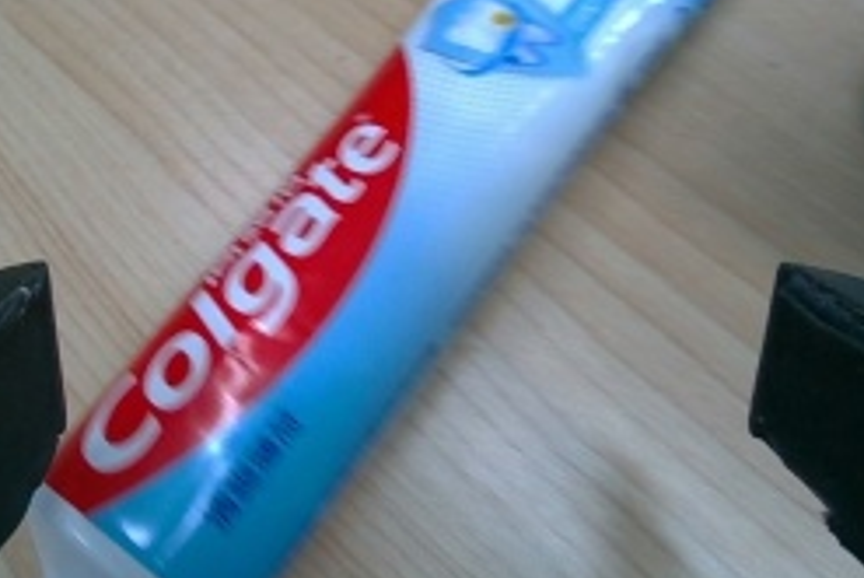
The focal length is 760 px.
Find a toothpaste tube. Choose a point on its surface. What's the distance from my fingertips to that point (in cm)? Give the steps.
Where the fingertips would meet: at (397, 292), depth ≈ 11.2 cm
Toothpaste tube: at (211, 450), depth ≈ 10.2 cm
Forward = object depth - fingertip depth = 10.2 - 11.2 = -1.0 cm
Right of the fingertips ≈ -2.6 cm
Down from the fingertips ≈ 2.1 cm
Straight-line distance = √(forward² + right² + down²) = √((-1.0)² + (-2.6)² + 2.1²) = 3.5 cm
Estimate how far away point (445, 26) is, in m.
0.15
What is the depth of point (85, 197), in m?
0.17
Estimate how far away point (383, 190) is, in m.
0.12
